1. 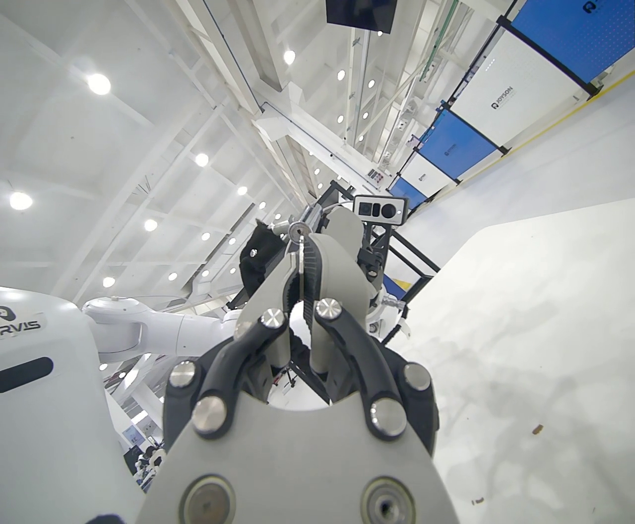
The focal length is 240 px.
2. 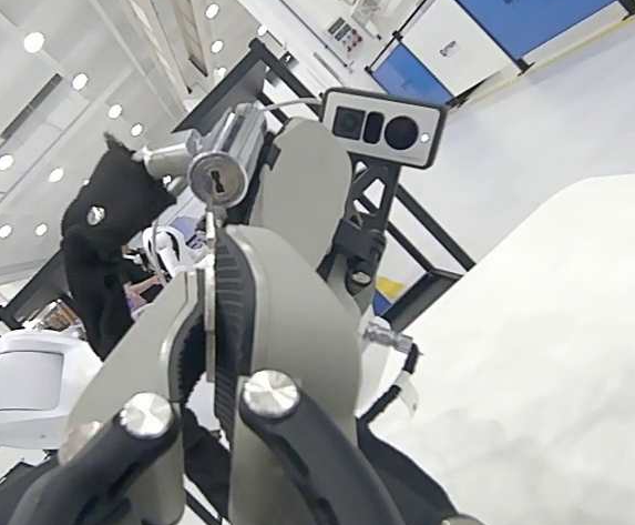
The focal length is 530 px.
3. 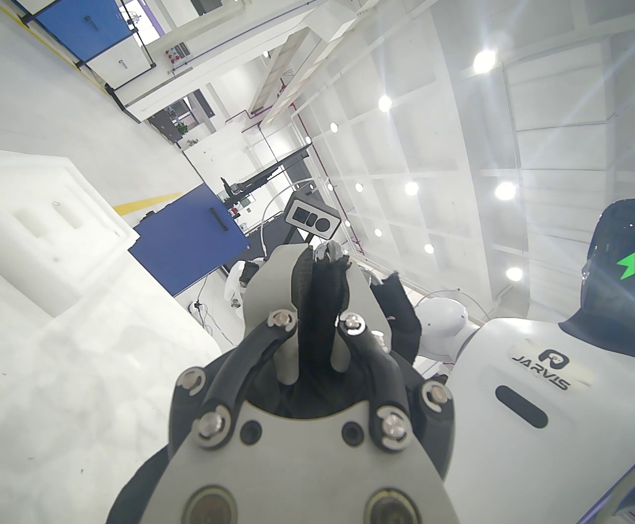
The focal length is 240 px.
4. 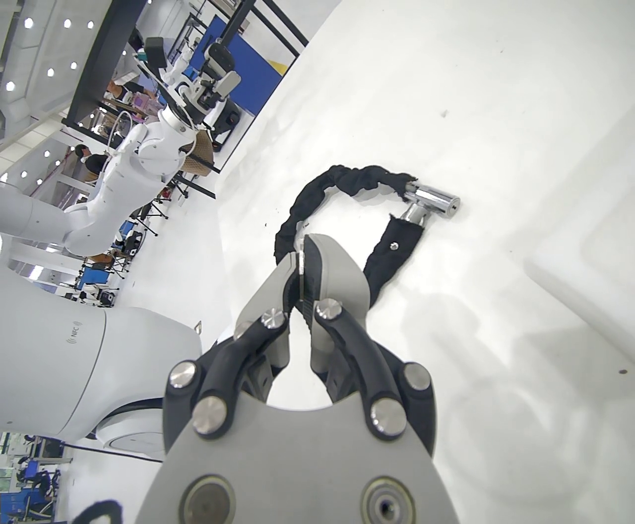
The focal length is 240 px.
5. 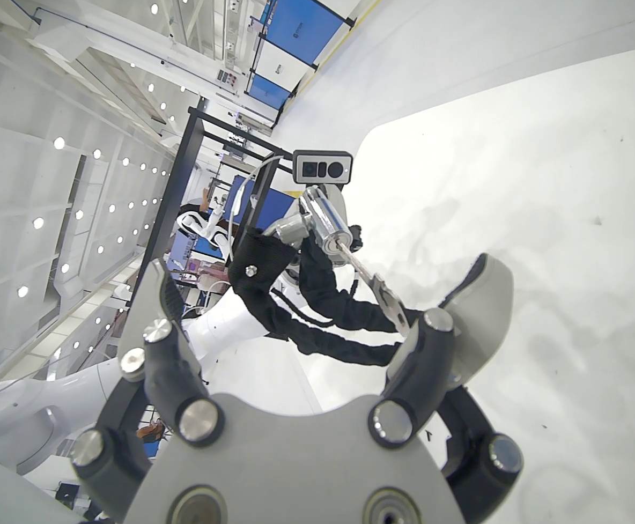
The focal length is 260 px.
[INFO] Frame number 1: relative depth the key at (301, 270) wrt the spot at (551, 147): -1.96 metres.
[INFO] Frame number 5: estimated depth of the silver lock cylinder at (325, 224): 0.15 metres.
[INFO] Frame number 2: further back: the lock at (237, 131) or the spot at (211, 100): The spot at (211, 100).
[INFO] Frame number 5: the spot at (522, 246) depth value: 0.27 metres.
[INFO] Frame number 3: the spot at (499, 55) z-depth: 2.16 metres.
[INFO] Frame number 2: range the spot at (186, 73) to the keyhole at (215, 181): 6.97 metres.
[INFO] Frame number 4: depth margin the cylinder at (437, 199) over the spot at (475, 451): 0.06 metres.
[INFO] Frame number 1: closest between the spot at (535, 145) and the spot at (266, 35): The spot at (535, 145).
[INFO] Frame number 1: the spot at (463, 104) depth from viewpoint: 3.39 metres.
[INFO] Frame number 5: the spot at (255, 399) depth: 2.58 metres.
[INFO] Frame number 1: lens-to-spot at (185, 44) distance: 2.66 metres.
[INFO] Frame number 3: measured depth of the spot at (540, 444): 0.26 metres.
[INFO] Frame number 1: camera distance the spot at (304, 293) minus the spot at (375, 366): 0.05 metres.
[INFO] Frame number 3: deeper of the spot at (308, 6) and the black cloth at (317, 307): The spot at (308, 6).
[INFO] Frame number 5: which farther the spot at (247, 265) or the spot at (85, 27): The spot at (85, 27).
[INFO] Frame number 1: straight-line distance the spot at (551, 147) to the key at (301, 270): 3.24 metres.
